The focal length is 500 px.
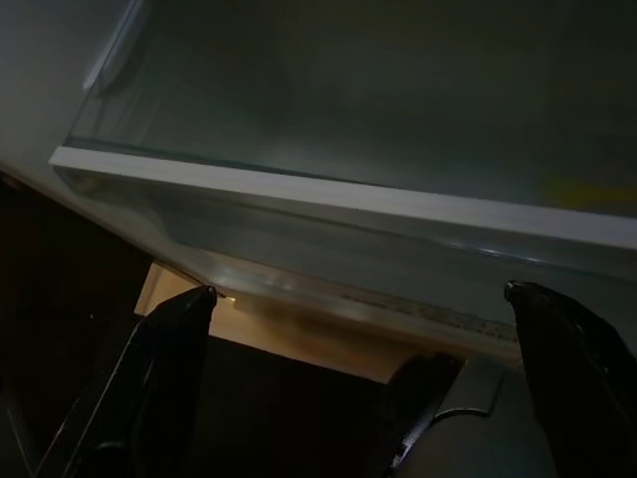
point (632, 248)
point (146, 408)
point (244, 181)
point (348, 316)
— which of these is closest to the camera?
point (146, 408)

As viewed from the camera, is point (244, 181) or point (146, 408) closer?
point (146, 408)

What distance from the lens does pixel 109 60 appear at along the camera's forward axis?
335 mm

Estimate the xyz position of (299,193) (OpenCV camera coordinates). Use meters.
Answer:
(-0.009, -0.021, 0.232)

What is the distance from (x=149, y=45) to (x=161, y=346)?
0.331m

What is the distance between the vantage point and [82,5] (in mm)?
311

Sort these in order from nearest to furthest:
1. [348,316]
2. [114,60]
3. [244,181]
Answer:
[244,181], [114,60], [348,316]

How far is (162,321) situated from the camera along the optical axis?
0.292 ft

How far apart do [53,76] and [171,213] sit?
111 mm

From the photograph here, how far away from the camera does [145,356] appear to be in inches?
3.15

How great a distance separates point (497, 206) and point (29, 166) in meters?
0.277

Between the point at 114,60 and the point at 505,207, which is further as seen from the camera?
the point at 114,60

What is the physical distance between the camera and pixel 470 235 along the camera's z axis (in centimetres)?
20.9

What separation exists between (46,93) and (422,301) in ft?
0.922

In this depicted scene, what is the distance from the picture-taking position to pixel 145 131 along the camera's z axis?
0.370 m

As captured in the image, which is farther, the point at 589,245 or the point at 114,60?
the point at 114,60

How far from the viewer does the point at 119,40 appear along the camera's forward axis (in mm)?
338

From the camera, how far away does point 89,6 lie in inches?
12.40

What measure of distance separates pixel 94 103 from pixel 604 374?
0.341m

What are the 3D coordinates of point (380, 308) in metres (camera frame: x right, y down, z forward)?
(0.052, 0.059, 0.426)

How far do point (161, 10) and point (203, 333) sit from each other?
0.328 metres

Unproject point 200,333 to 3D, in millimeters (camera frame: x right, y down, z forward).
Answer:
(-23, 19, 100)

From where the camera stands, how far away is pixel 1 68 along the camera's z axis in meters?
0.281
